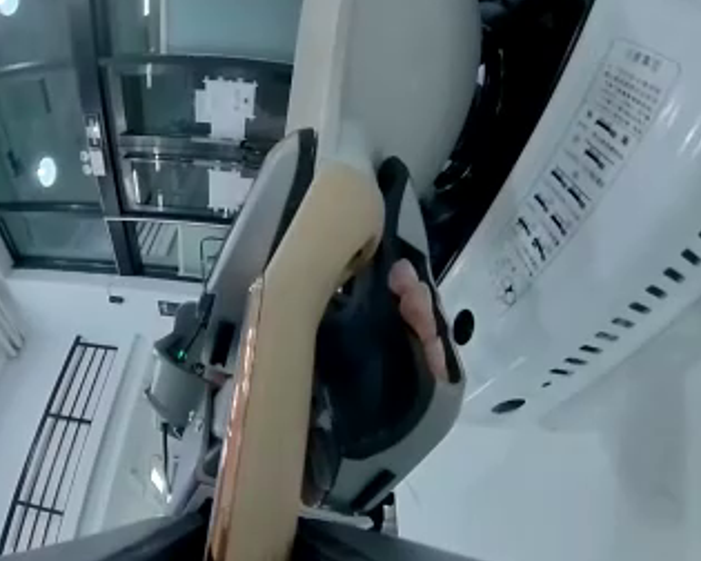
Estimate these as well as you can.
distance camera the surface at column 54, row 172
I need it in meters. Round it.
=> approximately 2.76 m
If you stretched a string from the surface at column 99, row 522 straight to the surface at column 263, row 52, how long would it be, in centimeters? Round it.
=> approximately 507 cm
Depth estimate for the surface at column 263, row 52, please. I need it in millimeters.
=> approximately 2571 mm
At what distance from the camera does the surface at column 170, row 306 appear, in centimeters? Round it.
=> approximately 388 cm
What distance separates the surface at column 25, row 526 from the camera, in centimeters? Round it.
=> approximately 197 cm
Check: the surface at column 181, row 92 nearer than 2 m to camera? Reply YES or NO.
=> NO
